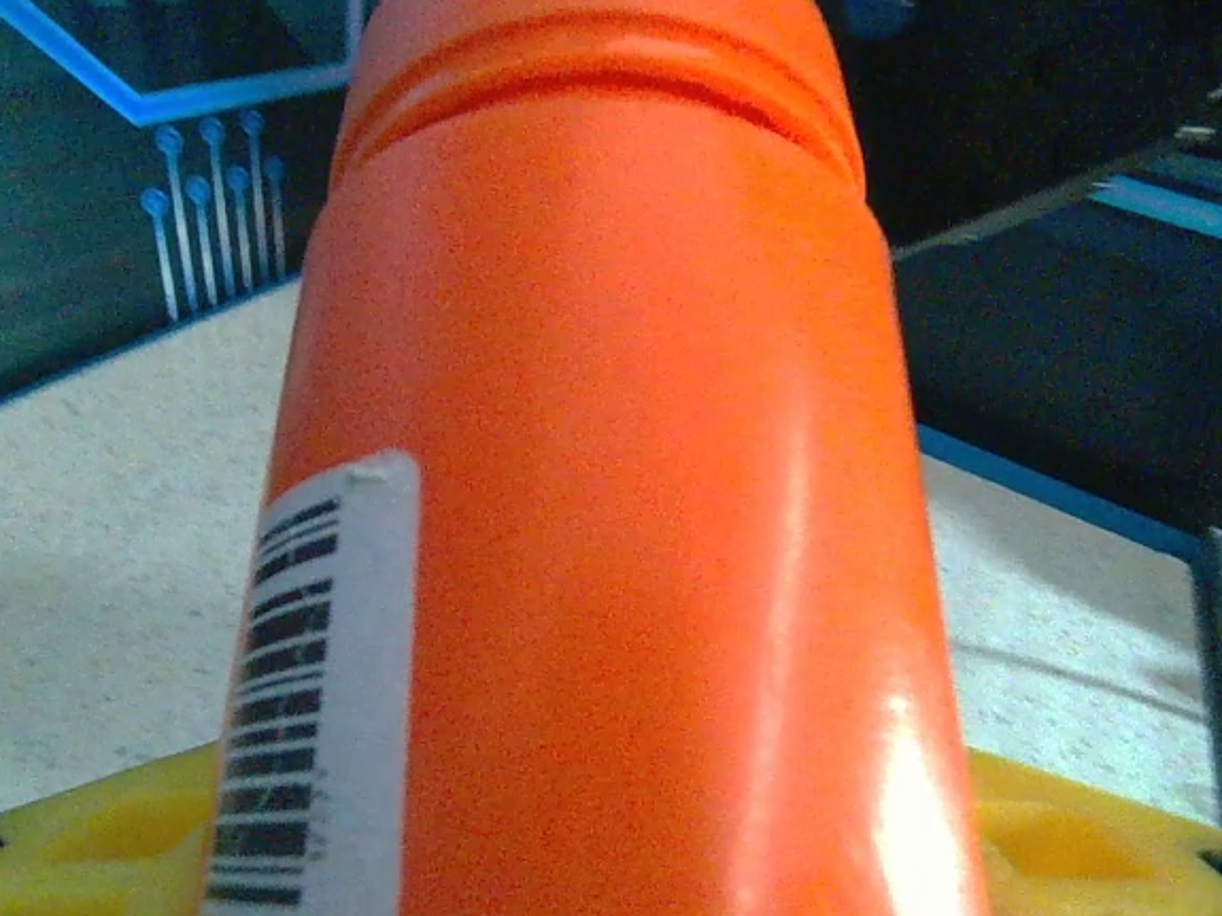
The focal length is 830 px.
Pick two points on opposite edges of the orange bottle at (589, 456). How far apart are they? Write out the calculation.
Real span ≈ 4.6 cm
Endpoints: (275, 456), (917, 456)
Apparent span = 917 - 275 = 642 px
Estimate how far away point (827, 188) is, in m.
0.060
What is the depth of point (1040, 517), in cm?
59.5
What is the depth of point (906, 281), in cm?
64.3
